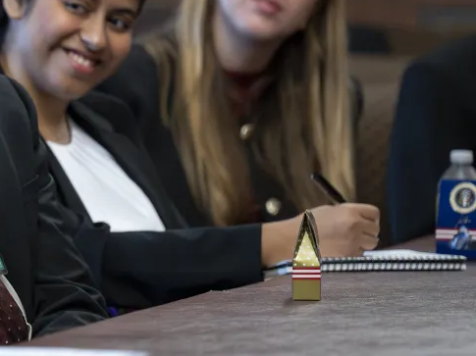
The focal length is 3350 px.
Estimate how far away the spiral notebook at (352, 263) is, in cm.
554.3
